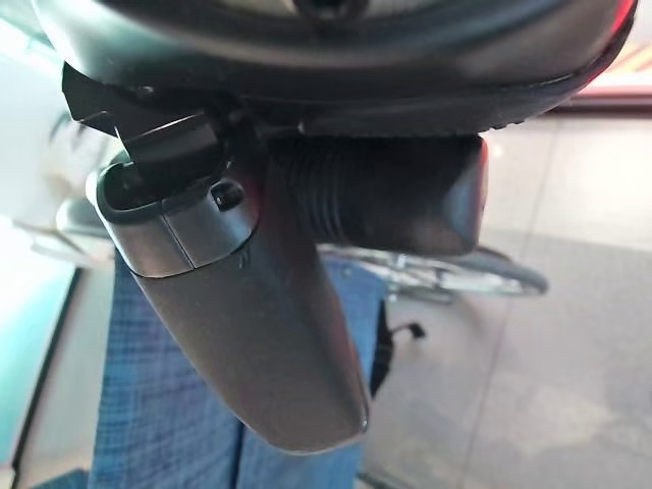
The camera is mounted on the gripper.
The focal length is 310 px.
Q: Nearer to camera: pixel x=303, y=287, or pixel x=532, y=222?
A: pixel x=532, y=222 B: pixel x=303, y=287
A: B
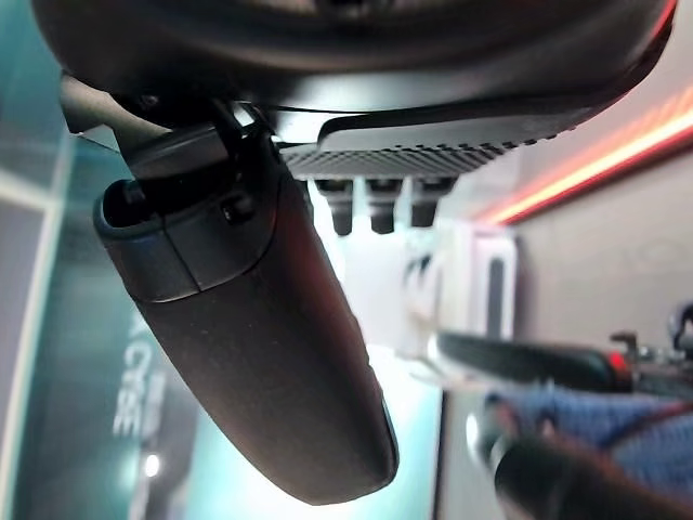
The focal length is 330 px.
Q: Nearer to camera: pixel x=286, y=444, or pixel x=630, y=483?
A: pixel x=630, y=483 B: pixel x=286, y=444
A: B
